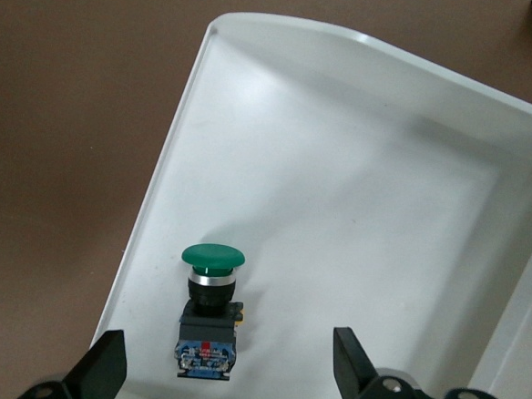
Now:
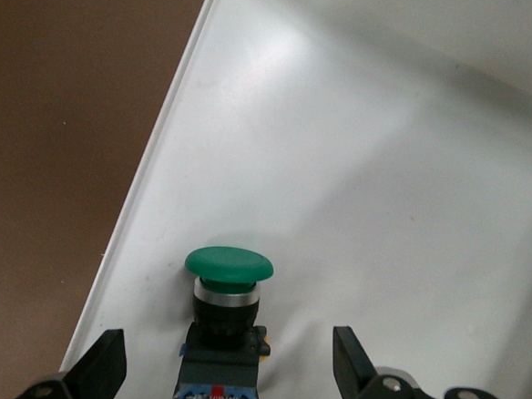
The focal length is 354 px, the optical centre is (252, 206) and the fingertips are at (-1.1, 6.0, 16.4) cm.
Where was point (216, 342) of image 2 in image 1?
[204, 311]
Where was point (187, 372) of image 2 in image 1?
[184, 332]
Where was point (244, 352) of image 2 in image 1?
[225, 318]
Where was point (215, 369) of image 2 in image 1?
[204, 330]
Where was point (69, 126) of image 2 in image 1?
[95, 150]
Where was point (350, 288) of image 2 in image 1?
[304, 272]
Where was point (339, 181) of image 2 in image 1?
[297, 195]
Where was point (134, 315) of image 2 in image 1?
[147, 294]
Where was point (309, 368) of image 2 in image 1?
[274, 331]
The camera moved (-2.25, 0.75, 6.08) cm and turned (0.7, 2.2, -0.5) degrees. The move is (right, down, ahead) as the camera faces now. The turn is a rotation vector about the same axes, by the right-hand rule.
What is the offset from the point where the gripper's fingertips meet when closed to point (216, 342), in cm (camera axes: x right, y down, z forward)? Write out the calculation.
Same point in image 1: (204, 311)
Lens distortion: small
Corrected for the turn = (204, 311) rotated by (-0.7, -2.2, 0.5) degrees = (189, 316)
Disparity in x = 189 - 216 = -27 px
Pixels from centre = 189 - 252 = -63 px
Depth = (focal length * move right - pixels from centre * move ahead) / disparity = (354 * (-2.25) - (-63) * 6.08) / (-27) = (-796.5 - (-383.04)) / (-27) = -413.46 / (-27) = 15.3 cm
Right of the camera = (x - centre x) * depth / focal length = (216 - 252) * 15.3 / 354 = -1.6 cm
Down from the camera = (y - centre y) * depth / focal length = (342 - 206) * 15.3 / 354 = 5.9 cm
From the fingertips = (right, down, depth) - fingertips = (-1.6, 5.9, 15.3) - (-1.1, 6.0, 16.4) = (-0.5, -0.1, -1.1) cm
Between the fingers? yes
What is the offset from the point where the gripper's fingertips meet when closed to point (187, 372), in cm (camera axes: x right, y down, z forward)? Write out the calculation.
Same point in image 1: (184, 332)
Lens distortion: small
Corrected for the turn = (184, 332) rotated by (-0.7, -2.2, 0.5) degrees = (168, 337)
Disparity in y = 337 - 372 = -35 px
Pixels from centre = 337 - 206 = 131 px
Depth = (focal length * move down - pixels from centre * move ahead) / disparity = (354 * 0.75 - 131 * 6.08) / (-35) = (265.5 - 796.48) / (-35) = -530.98 / (-35) = 15.2 cm
Right of the camera = (x - centre x) * depth / focal length = (187 - 252) * 15.2 / 354 = -2.8 cm
Down from the camera = (y - centre y) * depth / focal length = (372 - 206) * 15.2 / 354 = 7.1 cm
From the fingertips = (right, down, depth) - fingertips = (-2.8, 7.1, 15.2) - (-1.1, 6.0, 16.4) = (-1.7, 1.1, -1.2) cm
Between the fingers? yes
